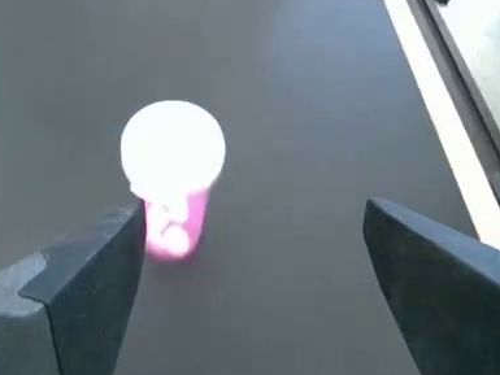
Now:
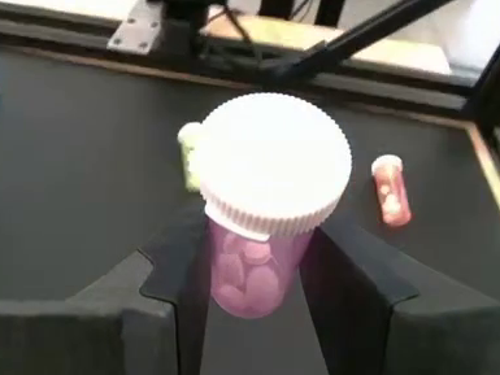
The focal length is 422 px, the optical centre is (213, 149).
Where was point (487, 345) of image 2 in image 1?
on the gripper
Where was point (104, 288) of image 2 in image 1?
on the gripper
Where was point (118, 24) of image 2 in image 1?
out of view
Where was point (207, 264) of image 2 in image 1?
on the gripper
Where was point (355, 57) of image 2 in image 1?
out of view
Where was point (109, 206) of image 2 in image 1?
out of view
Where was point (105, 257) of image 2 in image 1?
out of view
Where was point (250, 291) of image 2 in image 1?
moved
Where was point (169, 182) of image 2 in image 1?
out of view
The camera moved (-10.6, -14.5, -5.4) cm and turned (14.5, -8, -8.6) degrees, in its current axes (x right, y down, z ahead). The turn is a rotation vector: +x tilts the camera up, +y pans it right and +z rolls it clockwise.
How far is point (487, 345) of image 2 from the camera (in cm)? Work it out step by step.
In image 1: it moves with the camera, so can't triangulate
Estimated depth ≈ 4.0 cm
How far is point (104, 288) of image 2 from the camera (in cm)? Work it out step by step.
In image 1: it moves with the camera, so can't triangulate
Estimated depth ≈ 6.3 cm
